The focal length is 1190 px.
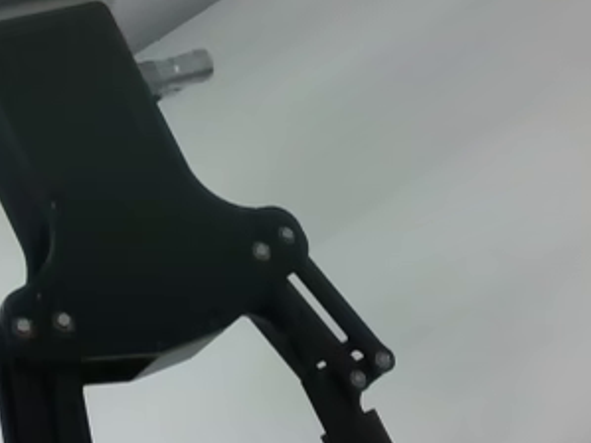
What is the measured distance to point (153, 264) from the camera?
25.8cm

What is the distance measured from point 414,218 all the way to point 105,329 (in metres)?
0.31

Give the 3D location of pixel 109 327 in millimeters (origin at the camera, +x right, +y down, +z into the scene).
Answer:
(-39, 22, 251)

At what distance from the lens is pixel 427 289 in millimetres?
500

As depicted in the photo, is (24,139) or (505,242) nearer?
(24,139)

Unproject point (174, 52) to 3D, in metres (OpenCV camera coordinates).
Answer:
(-0.080, -0.113, 0.798)

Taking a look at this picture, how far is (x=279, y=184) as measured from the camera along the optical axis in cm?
61.3

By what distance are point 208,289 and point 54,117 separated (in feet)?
0.17

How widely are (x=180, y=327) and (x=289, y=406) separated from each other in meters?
0.23

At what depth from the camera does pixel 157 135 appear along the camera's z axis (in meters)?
0.27

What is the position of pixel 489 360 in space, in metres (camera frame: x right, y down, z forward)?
(0.072, 0.052, 0.454)

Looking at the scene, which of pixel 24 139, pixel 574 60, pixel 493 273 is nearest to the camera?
pixel 24 139

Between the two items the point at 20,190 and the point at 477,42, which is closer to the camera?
the point at 20,190

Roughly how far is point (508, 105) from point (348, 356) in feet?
1.05

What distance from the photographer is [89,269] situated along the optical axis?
253 millimetres

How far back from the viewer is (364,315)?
1.660 ft

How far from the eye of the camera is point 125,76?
274 millimetres

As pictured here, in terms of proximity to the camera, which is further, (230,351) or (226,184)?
(226,184)

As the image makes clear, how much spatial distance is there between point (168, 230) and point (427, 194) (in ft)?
0.99

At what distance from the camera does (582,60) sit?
1.903ft

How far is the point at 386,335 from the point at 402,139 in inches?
5.32

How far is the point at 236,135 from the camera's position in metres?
0.67

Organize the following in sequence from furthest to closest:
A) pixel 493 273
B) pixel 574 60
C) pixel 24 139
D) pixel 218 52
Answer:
pixel 218 52 → pixel 574 60 → pixel 493 273 → pixel 24 139
